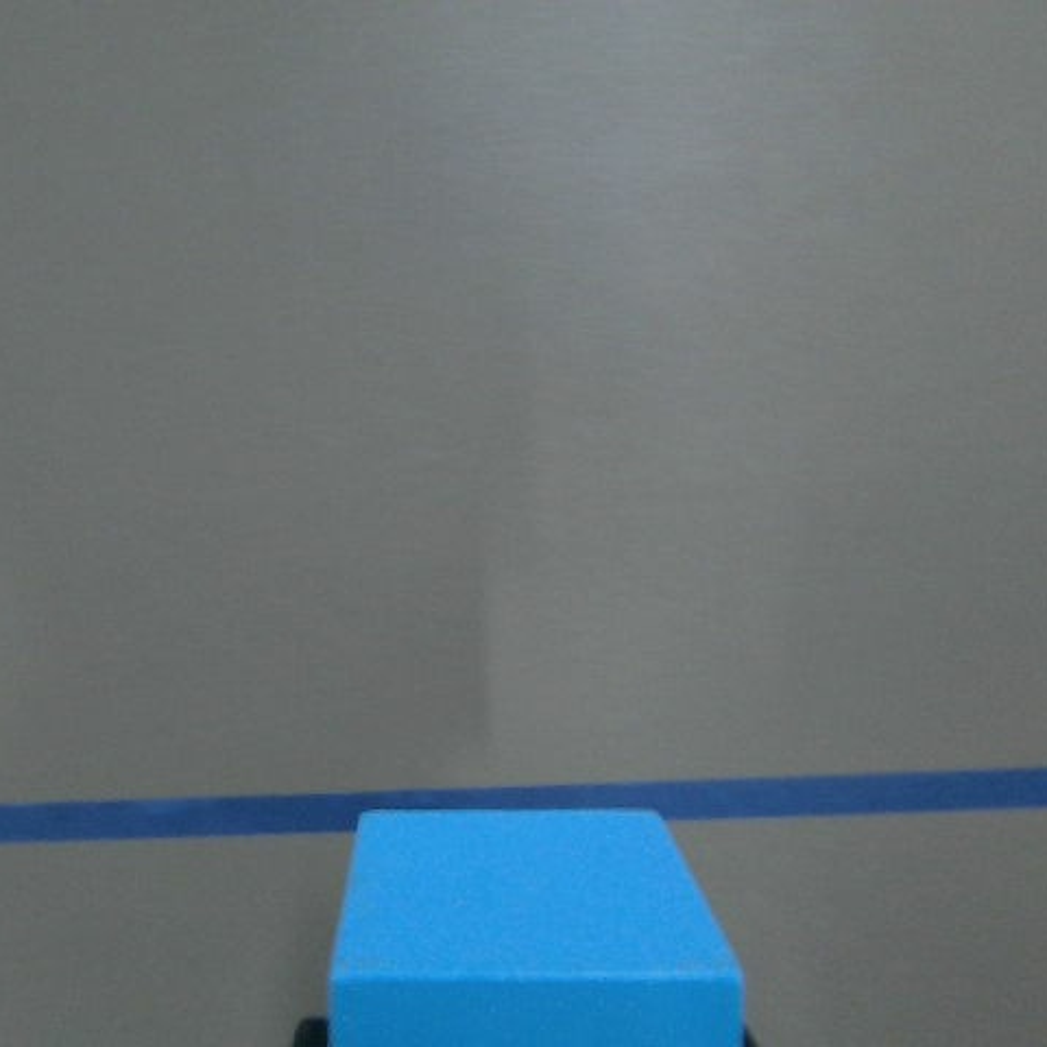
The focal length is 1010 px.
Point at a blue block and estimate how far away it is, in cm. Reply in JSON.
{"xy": [498, 928], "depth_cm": 14.1}
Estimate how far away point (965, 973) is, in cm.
25.2
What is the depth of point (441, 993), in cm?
13.1
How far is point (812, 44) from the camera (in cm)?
25.6
